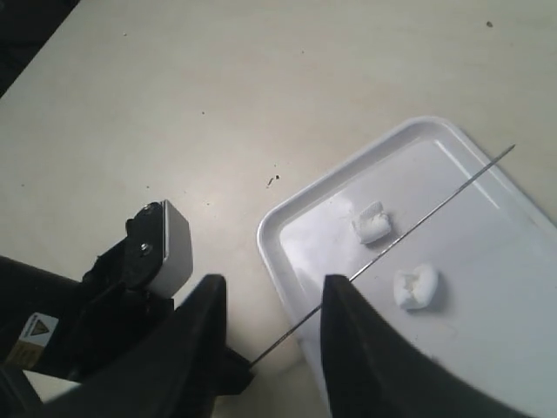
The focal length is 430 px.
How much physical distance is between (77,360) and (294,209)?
0.219m

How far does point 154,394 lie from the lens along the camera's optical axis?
6.3cm

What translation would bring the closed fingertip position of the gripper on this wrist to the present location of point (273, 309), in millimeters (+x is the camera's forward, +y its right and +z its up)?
(236, -2, -67)

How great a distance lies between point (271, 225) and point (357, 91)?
15.5 centimetres

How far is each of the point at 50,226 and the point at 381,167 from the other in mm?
396

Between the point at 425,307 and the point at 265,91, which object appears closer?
the point at 425,307

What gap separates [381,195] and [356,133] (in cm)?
7.0

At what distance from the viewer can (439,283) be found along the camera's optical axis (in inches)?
12.19

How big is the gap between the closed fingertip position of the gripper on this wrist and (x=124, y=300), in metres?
0.117

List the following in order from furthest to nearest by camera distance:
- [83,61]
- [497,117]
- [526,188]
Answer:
[83,61] → [497,117] → [526,188]

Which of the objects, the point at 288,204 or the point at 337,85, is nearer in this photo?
the point at 288,204

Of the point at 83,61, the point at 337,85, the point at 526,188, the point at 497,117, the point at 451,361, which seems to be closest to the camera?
the point at 451,361

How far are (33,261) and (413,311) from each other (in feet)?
1.403

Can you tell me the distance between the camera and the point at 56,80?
0.657 meters

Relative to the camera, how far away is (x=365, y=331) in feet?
0.285

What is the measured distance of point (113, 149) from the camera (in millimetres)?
530

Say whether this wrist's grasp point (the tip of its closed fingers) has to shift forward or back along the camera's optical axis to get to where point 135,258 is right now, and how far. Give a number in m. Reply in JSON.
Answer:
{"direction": "forward", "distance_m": 0.094}

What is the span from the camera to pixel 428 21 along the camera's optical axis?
0.417 m

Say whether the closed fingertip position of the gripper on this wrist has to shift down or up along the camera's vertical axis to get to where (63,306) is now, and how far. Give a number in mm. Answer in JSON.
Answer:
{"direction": "down", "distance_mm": 26}

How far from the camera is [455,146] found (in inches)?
13.61

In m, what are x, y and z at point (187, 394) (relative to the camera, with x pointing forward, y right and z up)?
(0.072, -0.015, -0.034)

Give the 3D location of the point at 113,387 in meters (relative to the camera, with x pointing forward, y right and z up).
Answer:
(0.066, -0.025, -0.030)

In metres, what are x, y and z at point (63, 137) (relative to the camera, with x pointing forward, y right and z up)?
(0.586, -0.288, 0.072)

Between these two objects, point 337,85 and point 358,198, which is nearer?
point 358,198

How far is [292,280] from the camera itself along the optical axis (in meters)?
0.356

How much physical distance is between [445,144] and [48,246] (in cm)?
44.4

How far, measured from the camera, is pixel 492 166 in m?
0.326
